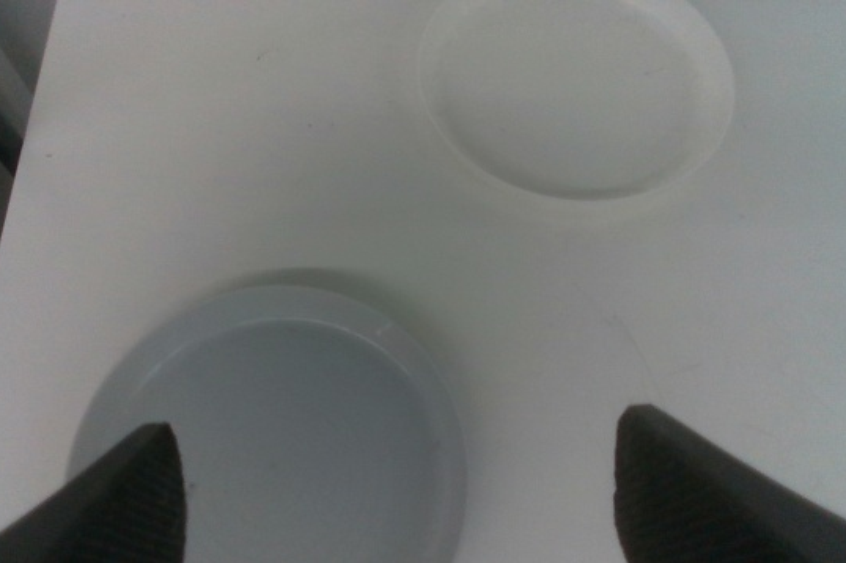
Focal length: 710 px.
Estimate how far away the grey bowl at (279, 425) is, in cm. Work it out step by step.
True size: about 18.7 cm
Opposite edges: (80, 425), (459, 425)
Apparent size = 459 - 80 = 379 px
Depth = focal length * true size / apparent size = 710 * 18.7 / 379 = 35.0 cm
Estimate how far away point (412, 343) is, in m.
0.367
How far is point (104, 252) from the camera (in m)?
0.402
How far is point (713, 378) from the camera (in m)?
0.363
